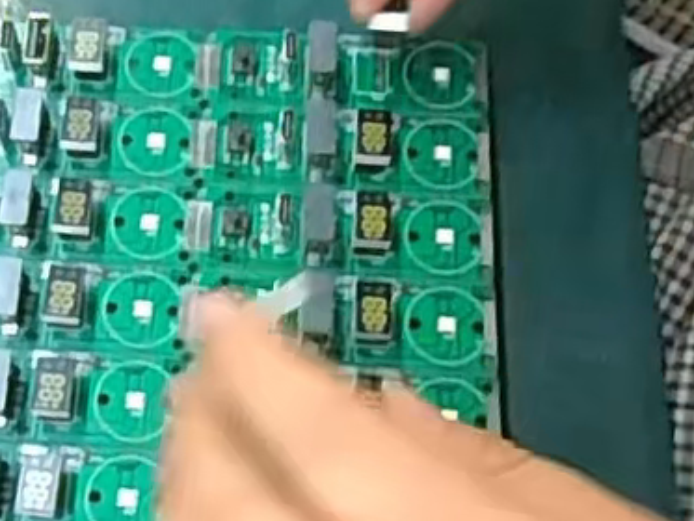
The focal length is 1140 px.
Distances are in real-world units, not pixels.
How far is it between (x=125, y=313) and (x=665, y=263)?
222 mm

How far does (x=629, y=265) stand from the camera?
299 mm

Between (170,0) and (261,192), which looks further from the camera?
(170,0)

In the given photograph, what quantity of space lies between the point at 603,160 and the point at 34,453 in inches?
6.44

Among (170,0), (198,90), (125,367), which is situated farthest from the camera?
(170,0)

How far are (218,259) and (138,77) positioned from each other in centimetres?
5.3

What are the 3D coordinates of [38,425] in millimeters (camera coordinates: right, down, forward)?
(-68, 37, 245)

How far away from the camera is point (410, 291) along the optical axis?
10.48 inches

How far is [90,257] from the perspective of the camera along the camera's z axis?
0.262 meters

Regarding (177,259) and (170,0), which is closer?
(177,259)

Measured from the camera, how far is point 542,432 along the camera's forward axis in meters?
0.272

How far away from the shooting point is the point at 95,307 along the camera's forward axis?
0.843 ft

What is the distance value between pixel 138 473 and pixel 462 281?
0.086 m

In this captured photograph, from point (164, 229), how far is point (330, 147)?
45 mm

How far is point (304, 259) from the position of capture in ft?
0.876

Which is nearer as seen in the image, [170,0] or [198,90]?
[198,90]

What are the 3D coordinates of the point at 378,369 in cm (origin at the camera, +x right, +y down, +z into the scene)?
(0.7, 2.4, 25.9)

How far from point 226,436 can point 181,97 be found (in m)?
0.114

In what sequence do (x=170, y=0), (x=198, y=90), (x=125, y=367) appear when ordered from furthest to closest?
(x=170, y=0) → (x=198, y=90) → (x=125, y=367)

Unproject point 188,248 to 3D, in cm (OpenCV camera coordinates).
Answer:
(-3.7, -0.3, 26.4)

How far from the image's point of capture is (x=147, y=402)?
250mm

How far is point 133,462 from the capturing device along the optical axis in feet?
0.803

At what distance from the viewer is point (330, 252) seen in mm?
268
